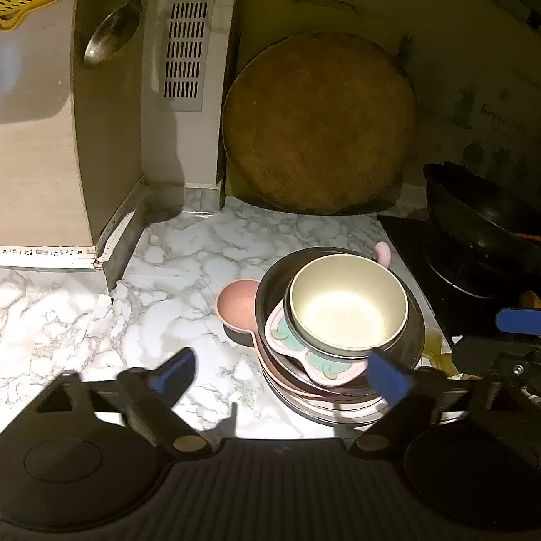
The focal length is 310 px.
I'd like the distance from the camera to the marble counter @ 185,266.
47.7 centimeters.

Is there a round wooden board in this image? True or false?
True.

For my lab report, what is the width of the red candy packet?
There isn't a red candy packet in this view.

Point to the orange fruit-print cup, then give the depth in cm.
I can't spot any orange fruit-print cup.

